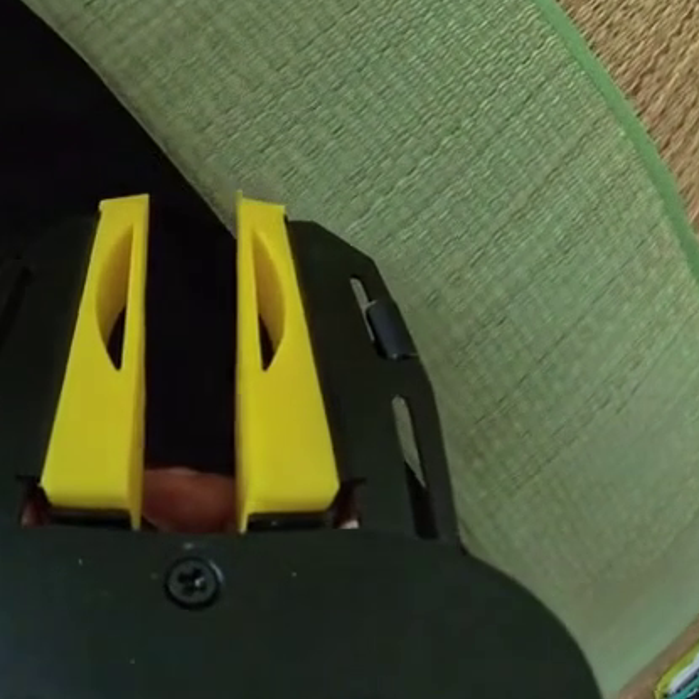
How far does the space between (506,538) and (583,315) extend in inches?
7.40

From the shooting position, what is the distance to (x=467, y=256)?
323 millimetres

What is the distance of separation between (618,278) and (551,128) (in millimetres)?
129

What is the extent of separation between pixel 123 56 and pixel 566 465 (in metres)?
0.455

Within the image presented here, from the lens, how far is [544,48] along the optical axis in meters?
0.302

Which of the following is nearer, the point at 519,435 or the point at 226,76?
the point at 226,76

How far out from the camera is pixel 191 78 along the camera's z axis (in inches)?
9.69

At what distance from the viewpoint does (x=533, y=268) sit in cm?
33.8

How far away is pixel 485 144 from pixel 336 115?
10.7cm

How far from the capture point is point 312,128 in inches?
10.81

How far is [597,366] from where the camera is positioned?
14.85 inches

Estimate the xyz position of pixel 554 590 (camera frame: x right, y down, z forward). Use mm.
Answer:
(213, 241, 446)

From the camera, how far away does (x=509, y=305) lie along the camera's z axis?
340 mm

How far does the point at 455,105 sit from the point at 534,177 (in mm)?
78

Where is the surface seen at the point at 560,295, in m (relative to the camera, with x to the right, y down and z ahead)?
(0.158, -0.032, 0.350)

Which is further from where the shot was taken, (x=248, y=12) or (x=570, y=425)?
(x=570, y=425)

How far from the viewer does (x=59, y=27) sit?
21.3cm

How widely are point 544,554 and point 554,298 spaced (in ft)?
0.768

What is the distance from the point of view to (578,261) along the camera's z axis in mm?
348

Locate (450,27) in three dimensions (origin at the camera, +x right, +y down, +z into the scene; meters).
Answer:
(0.084, -0.210, 0.281)
